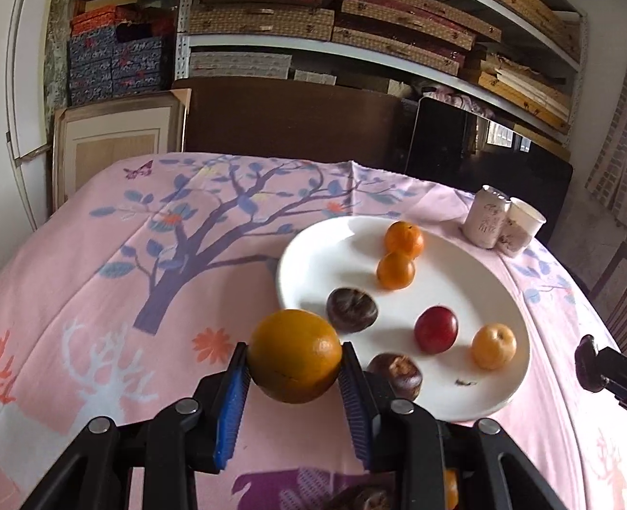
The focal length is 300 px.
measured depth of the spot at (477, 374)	21.3 centimetres.
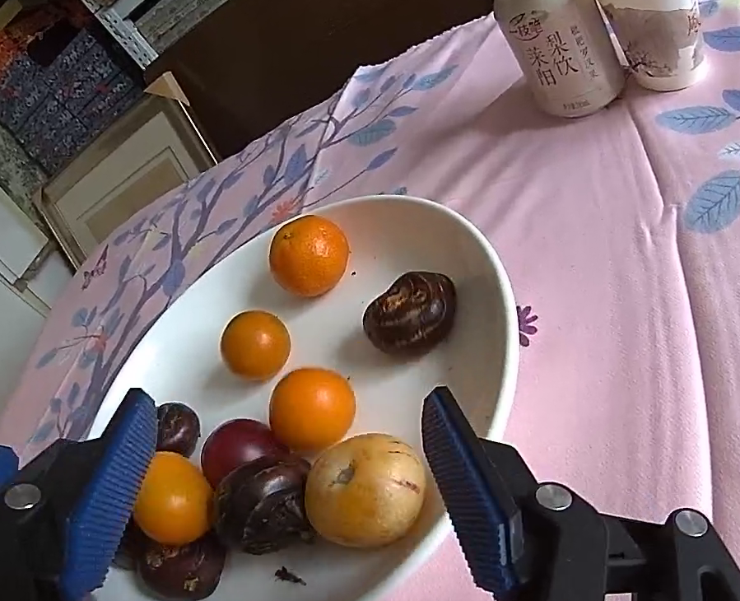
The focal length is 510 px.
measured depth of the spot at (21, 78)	113.4 centimetres.
